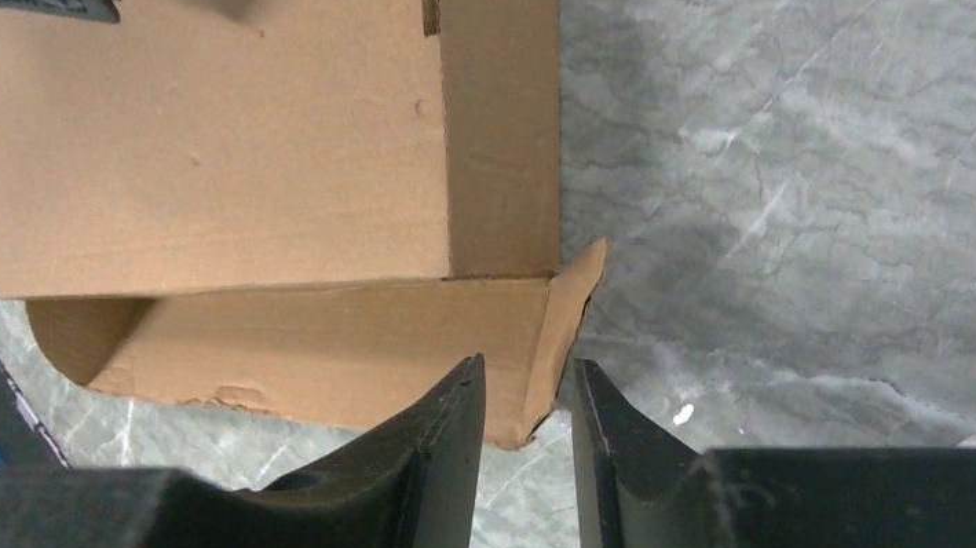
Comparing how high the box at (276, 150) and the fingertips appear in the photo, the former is higher.
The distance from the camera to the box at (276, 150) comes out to 17.5 centimeters.
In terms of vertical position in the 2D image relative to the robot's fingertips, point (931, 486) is further down.
